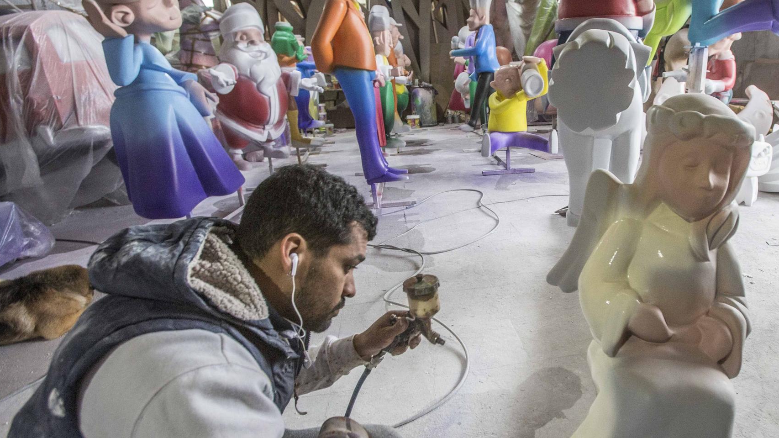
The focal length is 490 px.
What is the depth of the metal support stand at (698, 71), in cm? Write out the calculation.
Endpoints: (699, 45), (694, 92)
Real span ≈ 26.8 cm
Span in pixels = √((699 - 694)² + (92 - 45)²) = 47 px
Distance = focal length · real span / span in pixels = 490 · 26.8 / 47 = 279.4 cm
